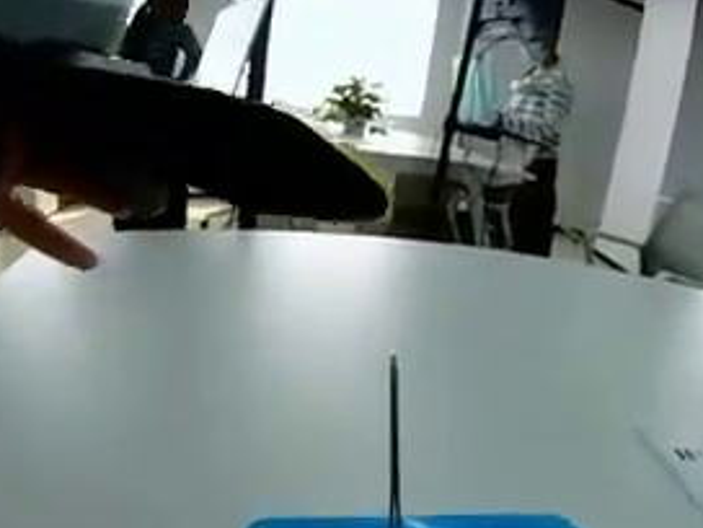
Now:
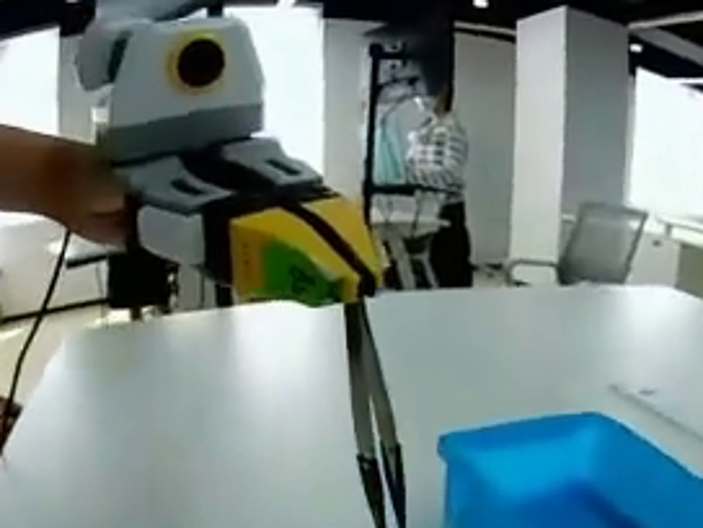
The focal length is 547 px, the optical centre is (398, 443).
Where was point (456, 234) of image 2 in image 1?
[541, 190]
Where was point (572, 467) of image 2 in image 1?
out of view
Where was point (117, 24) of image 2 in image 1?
moved
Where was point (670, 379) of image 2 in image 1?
out of view
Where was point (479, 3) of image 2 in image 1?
out of view
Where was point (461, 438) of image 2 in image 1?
out of view
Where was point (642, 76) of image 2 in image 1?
out of view
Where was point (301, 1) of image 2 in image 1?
out of view
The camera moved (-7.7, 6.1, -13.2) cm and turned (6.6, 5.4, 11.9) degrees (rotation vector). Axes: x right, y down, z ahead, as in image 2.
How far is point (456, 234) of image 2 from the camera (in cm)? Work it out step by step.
Match in image 1: (541, 190)
Lens distortion: too large to triangulate
Depth ≈ 249.3 cm
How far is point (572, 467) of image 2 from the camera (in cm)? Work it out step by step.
Match in image 1: out of view, so can't triangulate
Depth ≈ 34.1 cm
